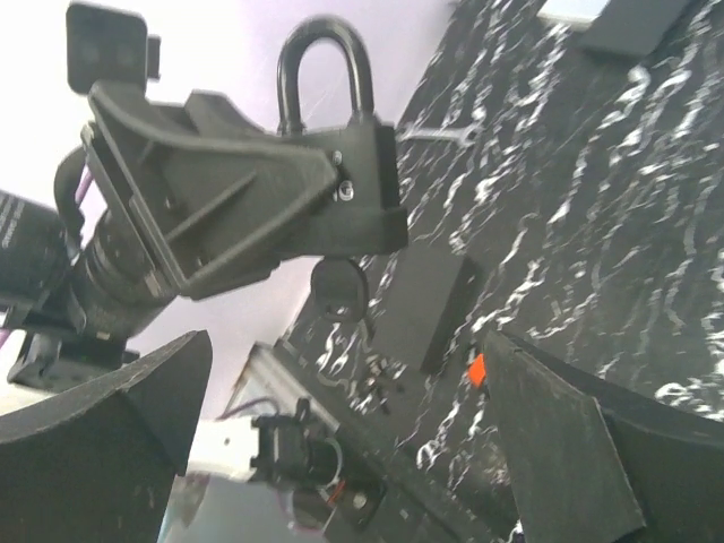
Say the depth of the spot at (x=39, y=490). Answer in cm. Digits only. 6.7
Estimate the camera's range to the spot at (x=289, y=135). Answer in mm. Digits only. 195
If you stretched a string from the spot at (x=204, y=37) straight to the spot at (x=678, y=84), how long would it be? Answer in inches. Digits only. 24.5
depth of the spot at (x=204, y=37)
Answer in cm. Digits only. 72.0
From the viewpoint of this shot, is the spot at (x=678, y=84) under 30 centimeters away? No
